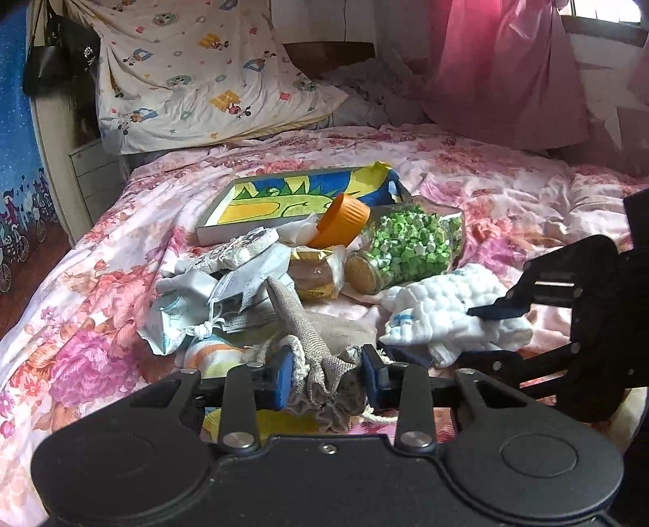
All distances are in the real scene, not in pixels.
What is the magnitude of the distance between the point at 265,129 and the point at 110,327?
106.2cm

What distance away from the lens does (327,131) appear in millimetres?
1155

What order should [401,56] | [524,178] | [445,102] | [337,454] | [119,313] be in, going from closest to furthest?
[337,454] → [119,313] → [524,178] → [445,102] → [401,56]

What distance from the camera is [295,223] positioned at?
0.407 meters

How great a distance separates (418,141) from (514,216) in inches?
26.08

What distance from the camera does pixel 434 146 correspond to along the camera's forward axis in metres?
0.964

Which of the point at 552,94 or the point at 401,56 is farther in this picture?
the point at 401,56

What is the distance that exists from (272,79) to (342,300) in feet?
4.099

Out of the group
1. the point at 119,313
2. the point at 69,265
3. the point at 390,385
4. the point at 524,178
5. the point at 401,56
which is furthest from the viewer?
the point at 401,56

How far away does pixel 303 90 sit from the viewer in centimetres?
114.4

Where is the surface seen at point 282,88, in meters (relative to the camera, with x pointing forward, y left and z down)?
(1.125, 0.208, -0.831)

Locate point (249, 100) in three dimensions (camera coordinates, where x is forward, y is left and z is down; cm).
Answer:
(108.7, 33.9, -75.5)

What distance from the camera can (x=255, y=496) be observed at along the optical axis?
43 mm

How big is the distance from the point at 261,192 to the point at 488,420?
2.232 feet

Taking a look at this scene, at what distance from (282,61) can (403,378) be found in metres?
1.586

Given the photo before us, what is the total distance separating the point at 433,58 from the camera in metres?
1.095

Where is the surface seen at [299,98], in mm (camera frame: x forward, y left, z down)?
(1128, 129, -772)

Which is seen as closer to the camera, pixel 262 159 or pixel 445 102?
pixel 262 159

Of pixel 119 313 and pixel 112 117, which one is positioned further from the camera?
pixel 112 117

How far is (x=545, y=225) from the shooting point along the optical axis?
1.395ft

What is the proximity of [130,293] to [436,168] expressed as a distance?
2.546 feet

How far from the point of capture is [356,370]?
130 millimetres

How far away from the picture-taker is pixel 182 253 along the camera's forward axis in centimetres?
46.2
